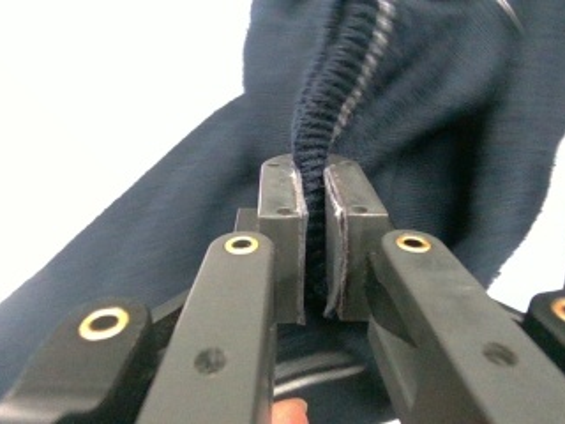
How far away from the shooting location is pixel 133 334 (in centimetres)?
5.9

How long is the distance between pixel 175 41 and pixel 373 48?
16.3 centimetres

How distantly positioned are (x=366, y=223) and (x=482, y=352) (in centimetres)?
4.0

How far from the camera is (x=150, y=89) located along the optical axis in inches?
9.13

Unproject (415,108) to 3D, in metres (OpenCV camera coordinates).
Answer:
(0.062, -0.048, 0.177)

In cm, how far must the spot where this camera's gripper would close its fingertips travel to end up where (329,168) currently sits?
1.8

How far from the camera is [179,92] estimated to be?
0.750ft

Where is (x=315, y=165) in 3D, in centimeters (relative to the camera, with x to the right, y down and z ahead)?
(1.1, -1.6, 12.9)

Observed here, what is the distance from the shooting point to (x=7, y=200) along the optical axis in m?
0.180

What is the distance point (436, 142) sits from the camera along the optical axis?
0.601 ft

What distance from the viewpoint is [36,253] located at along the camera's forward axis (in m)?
0.161

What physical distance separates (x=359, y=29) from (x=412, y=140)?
0.180 ft

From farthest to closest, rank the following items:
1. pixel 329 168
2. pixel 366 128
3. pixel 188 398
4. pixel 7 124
pixel 7 124, pixel 366 128, pixel 329 168, pixel 188 398

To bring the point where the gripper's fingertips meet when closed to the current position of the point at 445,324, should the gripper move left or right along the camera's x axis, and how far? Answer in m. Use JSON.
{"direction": "right", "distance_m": 0.020}

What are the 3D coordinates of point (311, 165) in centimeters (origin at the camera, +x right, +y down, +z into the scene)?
(1.0, -1.6, 12.9)

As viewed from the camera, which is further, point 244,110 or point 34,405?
point 244,110

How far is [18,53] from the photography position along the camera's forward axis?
263 mm

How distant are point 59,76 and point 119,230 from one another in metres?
0.142

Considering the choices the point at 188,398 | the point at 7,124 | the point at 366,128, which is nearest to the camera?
the point at 188,398

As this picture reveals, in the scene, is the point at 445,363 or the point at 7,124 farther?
the point at 7,124

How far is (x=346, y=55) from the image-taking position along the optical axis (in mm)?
152

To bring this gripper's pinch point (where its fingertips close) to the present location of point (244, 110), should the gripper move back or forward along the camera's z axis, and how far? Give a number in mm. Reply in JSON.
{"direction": "forward", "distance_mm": 92}

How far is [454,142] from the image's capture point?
18.4 cm

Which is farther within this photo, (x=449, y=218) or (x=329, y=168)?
(x=449, y=218)

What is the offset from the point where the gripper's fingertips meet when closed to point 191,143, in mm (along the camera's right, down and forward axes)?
(-51, -29, 84)

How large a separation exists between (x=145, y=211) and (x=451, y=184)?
139 millimetres

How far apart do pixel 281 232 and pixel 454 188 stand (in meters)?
0.119
